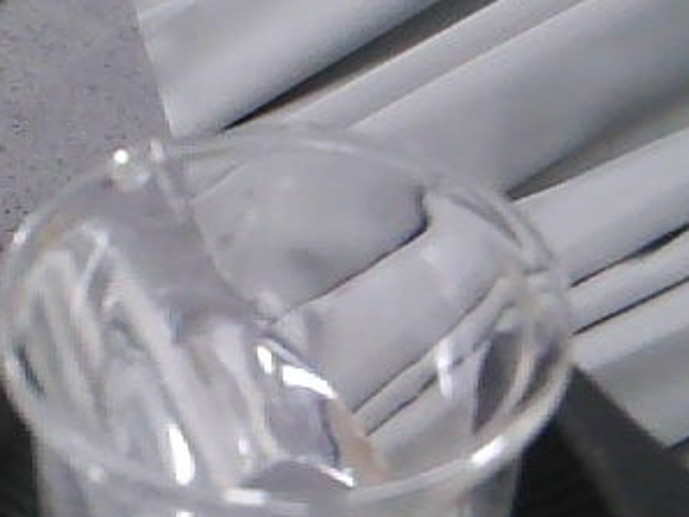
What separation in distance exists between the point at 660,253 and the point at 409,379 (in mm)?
474

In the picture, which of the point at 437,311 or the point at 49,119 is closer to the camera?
the point at 437,311

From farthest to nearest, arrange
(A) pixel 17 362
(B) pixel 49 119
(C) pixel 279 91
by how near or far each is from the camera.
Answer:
(C) pixel 279 91, (B) pixel 49 119, (A) pixel 17 362

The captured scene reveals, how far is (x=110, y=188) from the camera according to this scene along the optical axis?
0.355 feet

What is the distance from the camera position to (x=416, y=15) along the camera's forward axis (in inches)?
26.80

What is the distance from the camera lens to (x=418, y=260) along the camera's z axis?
115mm

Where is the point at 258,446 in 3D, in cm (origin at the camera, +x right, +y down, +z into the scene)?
(-0.9, 1.9, 11.9)

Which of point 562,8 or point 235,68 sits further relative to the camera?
point 235,68

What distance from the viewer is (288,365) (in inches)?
4.76

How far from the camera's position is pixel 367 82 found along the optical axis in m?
0.657

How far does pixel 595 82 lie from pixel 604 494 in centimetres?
54.9

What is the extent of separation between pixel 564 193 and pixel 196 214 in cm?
51.5

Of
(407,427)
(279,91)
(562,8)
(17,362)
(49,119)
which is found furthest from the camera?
(279,91)

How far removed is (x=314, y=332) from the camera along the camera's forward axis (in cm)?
12.0

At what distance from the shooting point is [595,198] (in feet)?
1.932

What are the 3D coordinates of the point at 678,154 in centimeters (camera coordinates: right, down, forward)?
(16.7, -5.3, 57.8)

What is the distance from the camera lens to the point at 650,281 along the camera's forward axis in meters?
0.565

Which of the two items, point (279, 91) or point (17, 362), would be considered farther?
point (279, 91)

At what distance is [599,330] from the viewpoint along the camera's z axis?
1.869 ft

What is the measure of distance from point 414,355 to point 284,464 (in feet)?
0.058

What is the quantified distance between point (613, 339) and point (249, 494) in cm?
49.9

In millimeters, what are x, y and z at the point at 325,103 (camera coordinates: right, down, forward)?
(-11, -92, 669)

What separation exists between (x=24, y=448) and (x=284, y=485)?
31 mm
